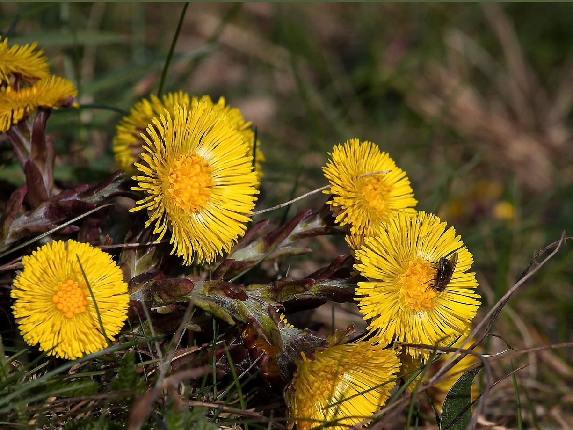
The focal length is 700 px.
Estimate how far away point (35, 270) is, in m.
0.131
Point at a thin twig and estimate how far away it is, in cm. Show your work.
Location: (312, 193)
Edge pixels: (252, 214), (389, 170)
Apparent size = sqrt((389 - 252)^2 + (214 - 170)^2) = 144 px
Actual size: about 3.0 cm
Distance from the camera = focal length * actual size / apparent size = 700 * 3.0 / 144 = 14.6 cm
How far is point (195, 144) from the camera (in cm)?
14.2
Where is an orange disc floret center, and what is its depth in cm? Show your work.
Location: (190, 182)
Edge pixels: (189, 154), (191, 212)
Apparent size = sqrt((191 - 189)^2 + (212 - 154)^2) = 58 px
Actual size: about 1.1 cm
Distance from the camera = focal length * actual size / apparent size = 700 * 1.1 / 58 = 13.3 cm
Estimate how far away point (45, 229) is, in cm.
14.8
